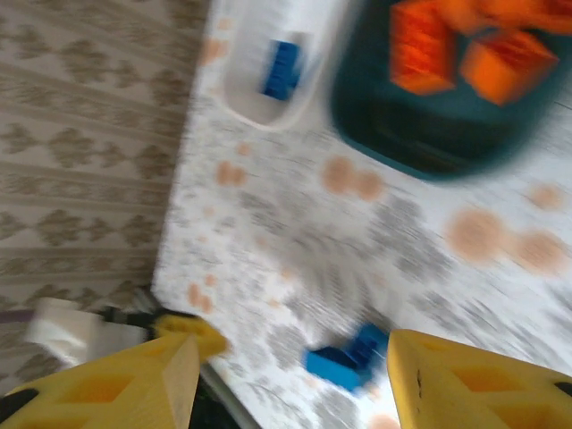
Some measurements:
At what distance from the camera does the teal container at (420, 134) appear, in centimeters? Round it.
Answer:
30 centimeters
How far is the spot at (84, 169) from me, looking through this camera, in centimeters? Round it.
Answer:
60 centimeters
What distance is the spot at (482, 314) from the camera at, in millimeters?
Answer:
259 millimeters
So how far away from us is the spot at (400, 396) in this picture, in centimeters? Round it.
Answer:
9 centimeters
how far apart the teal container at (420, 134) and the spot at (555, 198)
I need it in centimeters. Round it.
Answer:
11 centimeters
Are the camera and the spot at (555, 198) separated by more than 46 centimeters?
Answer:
no
